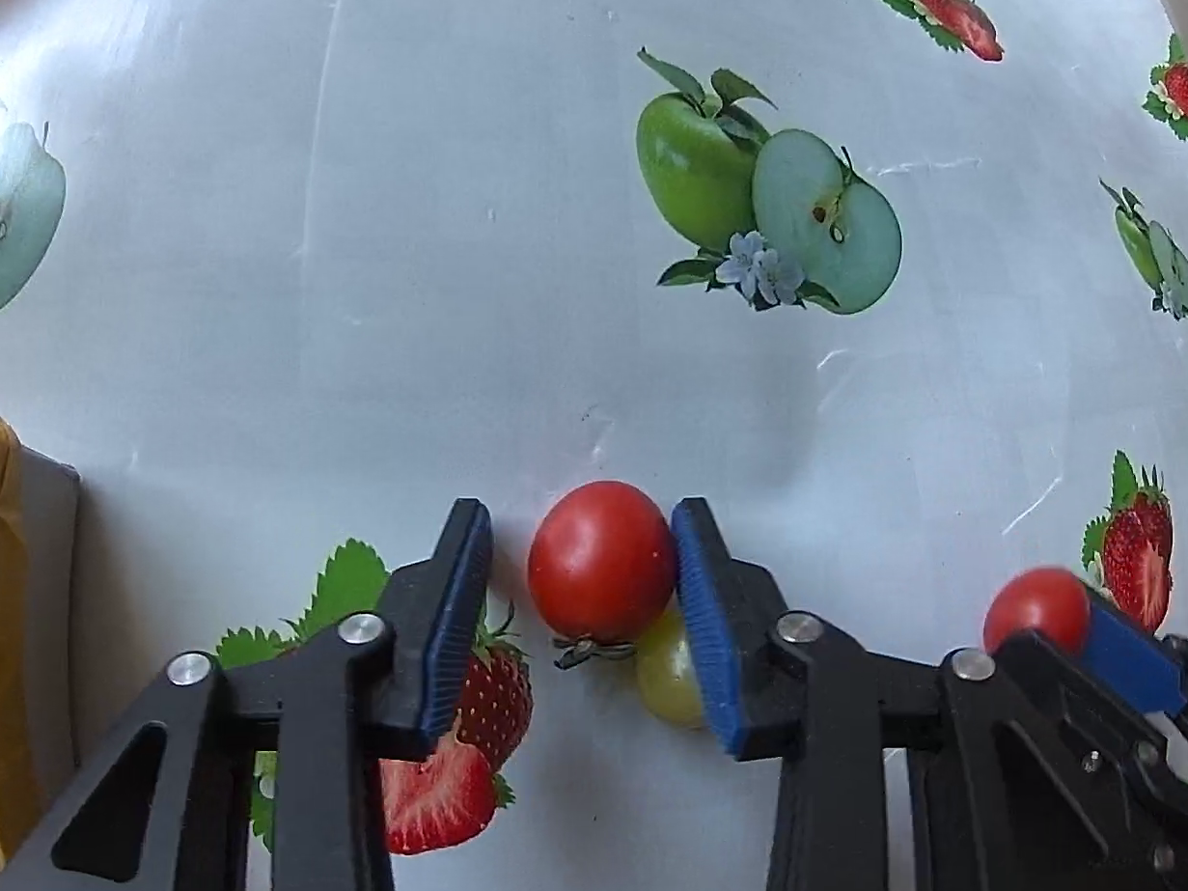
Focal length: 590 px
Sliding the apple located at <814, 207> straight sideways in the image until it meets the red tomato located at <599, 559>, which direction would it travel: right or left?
Left.
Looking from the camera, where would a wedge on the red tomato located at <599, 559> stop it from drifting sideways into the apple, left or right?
Right.
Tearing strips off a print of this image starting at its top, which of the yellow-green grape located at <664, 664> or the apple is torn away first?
The apple.
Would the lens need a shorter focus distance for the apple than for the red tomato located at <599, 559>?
No.
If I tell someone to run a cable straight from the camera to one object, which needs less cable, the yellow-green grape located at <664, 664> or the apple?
The yellow-green grape.
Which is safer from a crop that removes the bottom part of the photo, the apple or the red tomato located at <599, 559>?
The apple.
